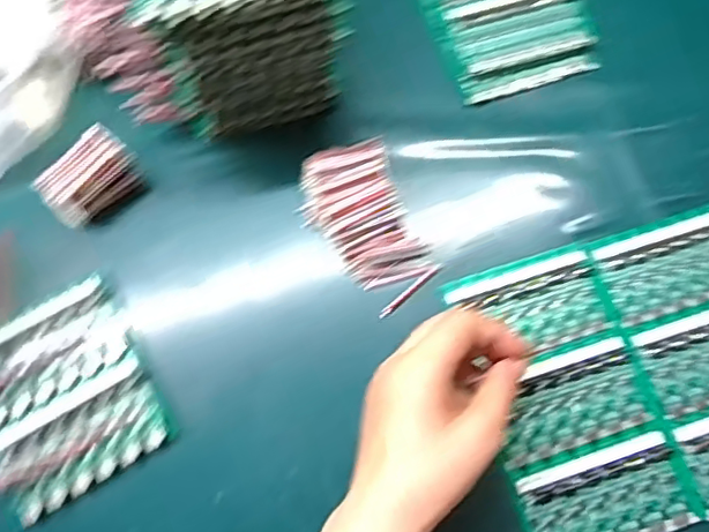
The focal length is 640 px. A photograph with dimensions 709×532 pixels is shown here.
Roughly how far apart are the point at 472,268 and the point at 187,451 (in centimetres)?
22.1

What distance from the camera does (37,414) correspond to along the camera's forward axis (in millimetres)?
421

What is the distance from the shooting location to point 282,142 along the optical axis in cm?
49.4

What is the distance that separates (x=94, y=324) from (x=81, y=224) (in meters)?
0.070

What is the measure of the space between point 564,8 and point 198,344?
36.4cm

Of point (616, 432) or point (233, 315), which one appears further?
point (233, 315)

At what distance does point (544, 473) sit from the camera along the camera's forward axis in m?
0.391

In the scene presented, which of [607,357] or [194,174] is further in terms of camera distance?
[194,174]

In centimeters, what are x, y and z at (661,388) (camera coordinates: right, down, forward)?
(19.9, 7.9, 40.2)

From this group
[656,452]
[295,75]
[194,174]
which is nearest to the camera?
[656,452]

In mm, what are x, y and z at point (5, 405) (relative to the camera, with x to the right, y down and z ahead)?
(-219, 87, 429)

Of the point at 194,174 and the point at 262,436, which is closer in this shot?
the point at 262,436

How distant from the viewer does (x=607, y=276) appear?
0.426 m

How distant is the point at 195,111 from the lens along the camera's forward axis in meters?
0.451

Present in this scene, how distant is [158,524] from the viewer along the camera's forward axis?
1.346ft

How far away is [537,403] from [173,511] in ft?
0.773

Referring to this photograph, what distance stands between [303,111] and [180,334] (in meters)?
0.185

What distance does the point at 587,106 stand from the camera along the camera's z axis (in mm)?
472

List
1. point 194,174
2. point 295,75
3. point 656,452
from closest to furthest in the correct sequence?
1. point 656,452
2. point 295,75
3. point 194,174

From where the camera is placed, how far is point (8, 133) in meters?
0.484

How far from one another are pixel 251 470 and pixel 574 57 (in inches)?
14.69

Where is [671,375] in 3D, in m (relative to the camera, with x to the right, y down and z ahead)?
(0.207, 0.071, 0.404)

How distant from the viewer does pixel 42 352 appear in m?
0.437
